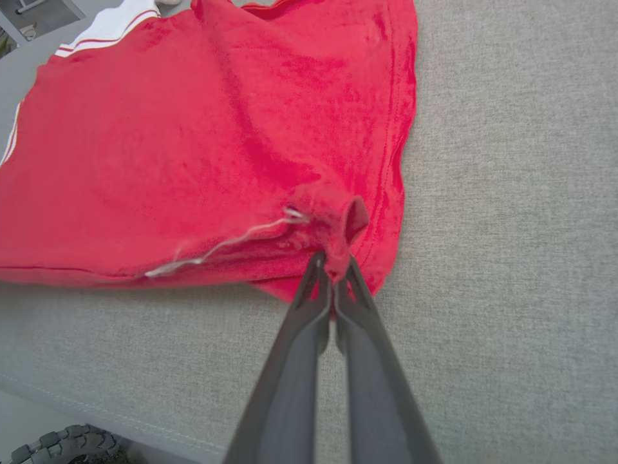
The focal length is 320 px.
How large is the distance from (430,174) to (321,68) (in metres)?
0.109

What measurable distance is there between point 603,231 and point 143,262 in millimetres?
251

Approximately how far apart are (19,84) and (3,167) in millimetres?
163

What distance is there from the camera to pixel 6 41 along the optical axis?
1.284m

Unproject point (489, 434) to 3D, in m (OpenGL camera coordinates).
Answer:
(0.080, -0.090, -0.135)

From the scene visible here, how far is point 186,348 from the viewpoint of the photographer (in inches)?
7.82

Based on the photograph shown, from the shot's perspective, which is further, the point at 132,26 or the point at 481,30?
the point at 132,26

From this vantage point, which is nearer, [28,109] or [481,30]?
[481,30]

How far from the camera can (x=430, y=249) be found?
16.3 cm

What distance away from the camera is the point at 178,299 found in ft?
0.683

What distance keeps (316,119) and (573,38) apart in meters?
0.164

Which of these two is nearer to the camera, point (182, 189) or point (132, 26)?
point (182, 189)

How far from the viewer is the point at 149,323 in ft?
0.697

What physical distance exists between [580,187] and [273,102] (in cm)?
18.4

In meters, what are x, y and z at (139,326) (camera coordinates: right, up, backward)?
(-0.114, -0.064, -0.215)

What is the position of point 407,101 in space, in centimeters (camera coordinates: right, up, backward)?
(6.0, 8.0, -19.0)

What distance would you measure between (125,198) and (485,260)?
0.806 feet

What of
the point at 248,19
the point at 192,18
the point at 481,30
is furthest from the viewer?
the point at 192,18

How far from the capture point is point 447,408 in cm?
14.3

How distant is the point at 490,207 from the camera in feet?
0.521

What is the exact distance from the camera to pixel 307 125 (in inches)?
8.08

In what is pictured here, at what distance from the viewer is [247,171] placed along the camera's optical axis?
0.211m

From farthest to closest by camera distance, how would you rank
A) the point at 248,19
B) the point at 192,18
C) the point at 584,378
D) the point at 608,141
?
the point at 192,18 > the point at 248,19 > the point at 608,141 > the point at 584,378
